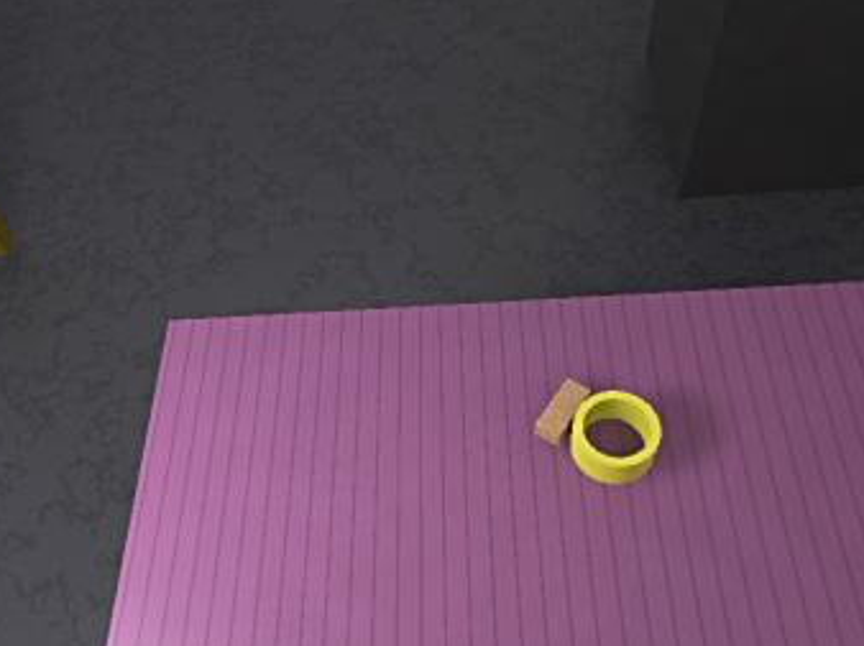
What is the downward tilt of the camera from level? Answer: About 55°.
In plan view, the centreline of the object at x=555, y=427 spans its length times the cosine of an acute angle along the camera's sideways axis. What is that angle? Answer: About 55°.
